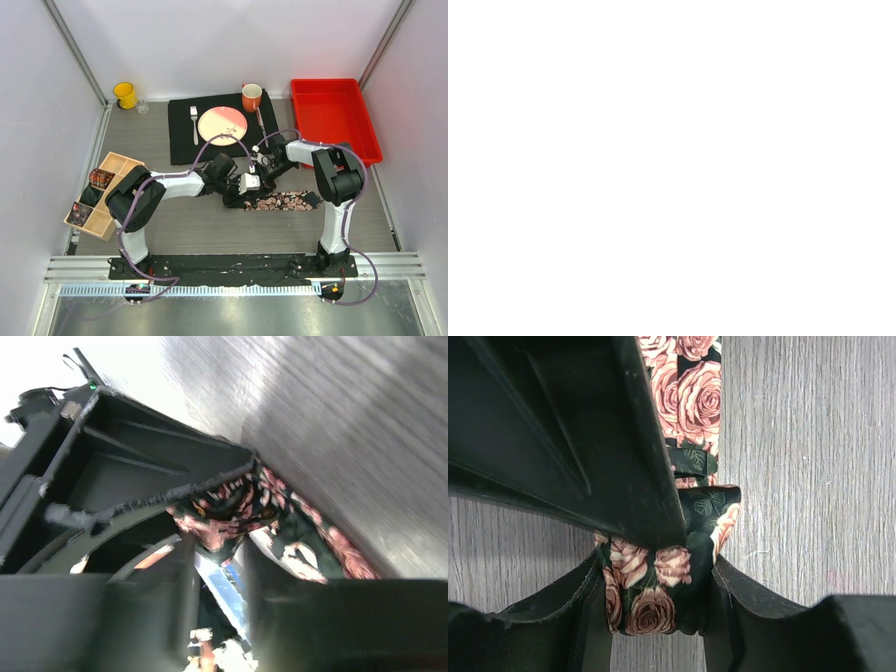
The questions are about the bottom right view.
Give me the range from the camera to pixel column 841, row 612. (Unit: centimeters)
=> about 3.4 centimeters
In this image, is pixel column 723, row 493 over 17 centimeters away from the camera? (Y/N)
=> N
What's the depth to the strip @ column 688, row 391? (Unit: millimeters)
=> about 115 millimeters
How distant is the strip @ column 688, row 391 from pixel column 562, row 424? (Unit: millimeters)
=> about 60 millimeters
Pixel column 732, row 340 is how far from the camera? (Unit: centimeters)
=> about 15.8 centimeters
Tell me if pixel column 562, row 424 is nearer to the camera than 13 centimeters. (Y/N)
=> Y
